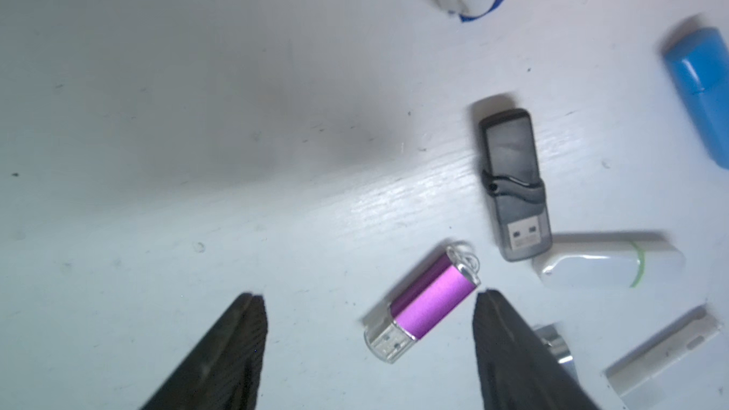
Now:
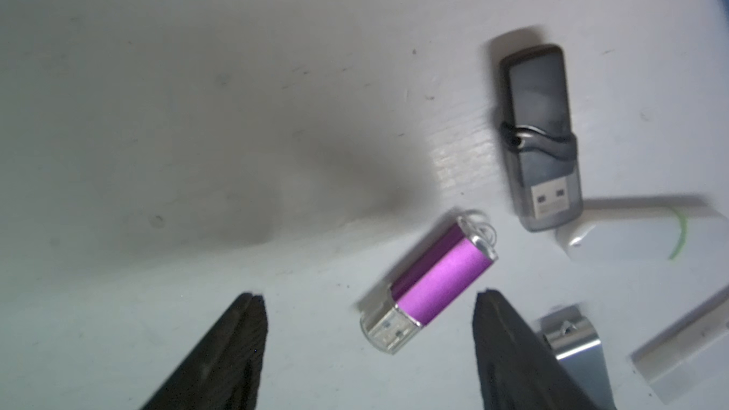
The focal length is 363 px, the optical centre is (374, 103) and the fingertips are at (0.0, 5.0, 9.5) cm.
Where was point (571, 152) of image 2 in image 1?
[540, 196]
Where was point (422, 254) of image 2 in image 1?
[417, 277]
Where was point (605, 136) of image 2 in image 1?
[572, 180]
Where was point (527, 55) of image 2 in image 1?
[500, 119]
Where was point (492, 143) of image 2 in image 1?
[475, 186]
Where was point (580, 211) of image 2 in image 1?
[550, 244]
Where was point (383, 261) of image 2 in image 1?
[384, 282]
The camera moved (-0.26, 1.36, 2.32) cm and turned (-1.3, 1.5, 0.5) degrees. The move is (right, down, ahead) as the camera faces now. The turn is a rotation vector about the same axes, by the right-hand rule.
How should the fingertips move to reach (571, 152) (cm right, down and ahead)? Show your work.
Match in image 1: (540, 196)
Lens distortion: small
Without the rotation = (540, 196) rotated by (1.3, -1.5, -0.5) degrees = (529, 185)
Shift in x = 529 − 571 = -42 px
Pixels from centre = 529 − 374 = 155 px
Depth = (focal length × move right − pixels from centre × move ahead) ÷ shift = (363 × (-0.26) − 155 × 2.32) ÷ (-42) = (-94.38 − 359.6) ÷ (-42) = -453.98 ÷ (-42) = 10.8 cm
Right of the camera = (x − centre x) × depth ÷ focal length = (571 − 374) × 10.8 ÷ 363 = 5.9 cm
Down from the camera = (y − centre y) × depth ÷ focal length = (152 − 103) × 10.8 ÷ 363 = 1.5 cm
From the fingertips = (right, down, depth) − fingertips = (5.9, 1.5, 10.8) − (0.0, 5.0, 9.5) = (5.9, -3.5, 1.3) cm
Would closing now pinch that exact spot? no
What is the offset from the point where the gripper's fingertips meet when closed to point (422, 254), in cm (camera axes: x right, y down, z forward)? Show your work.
Match in image 1: (417, 277)
Lens distortion: small
Without the rotation = (417, 277) rotated by (1.3, -1.5, -0.5) degrees = (408, 266)
Shift in x = 408 − 422 = -14 px
Pixels from centre = 408 − 374 = 34 px
Depth = (focal length × move right − pixels from centre × move ahead) ÷ shift = (363 × (-0.26) − 34 × 2.32) ÷ (-14) = (-94.38 − 78.88) ÷ (-14) = -173.26 ÷ (-14) = 12.4 cm
Right of the camera ≈ 1.6 cm
Down from the camera ≈ 4.8 cm
From the fingertips = (right, down, depth) − fingertips = (1.6, 4.8, 12.4) − (0.0, 5.0, 9.5) = (1.6, -0.2, 2.9) cm
Would closing now pinch that exact spot? no
